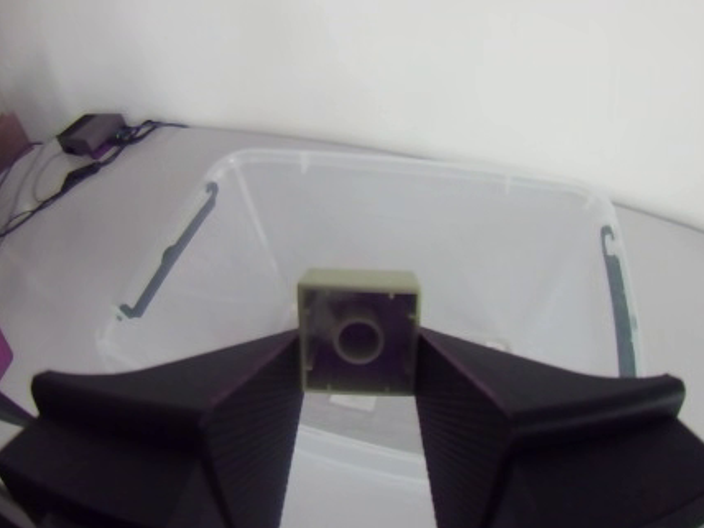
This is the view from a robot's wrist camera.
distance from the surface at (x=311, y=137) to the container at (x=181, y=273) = 43.5 centimetres
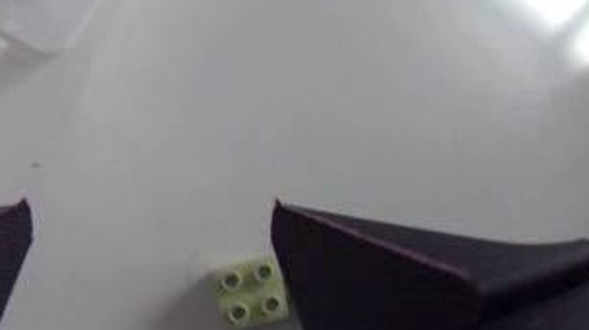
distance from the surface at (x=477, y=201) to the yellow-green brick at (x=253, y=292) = 15.4 centimetres
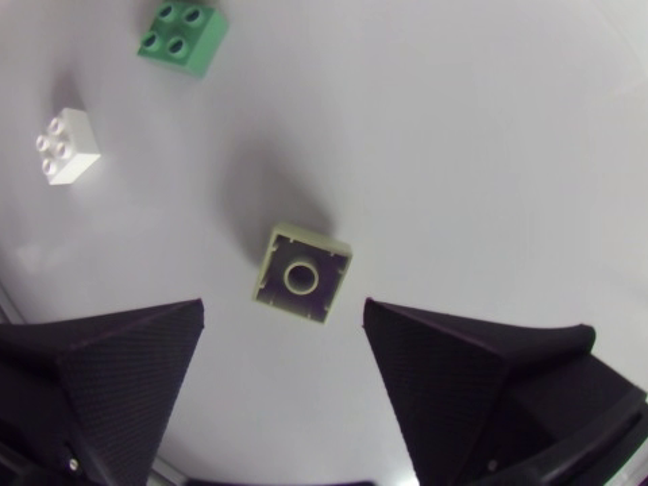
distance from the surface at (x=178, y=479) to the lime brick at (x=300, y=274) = 22.3 centimetres
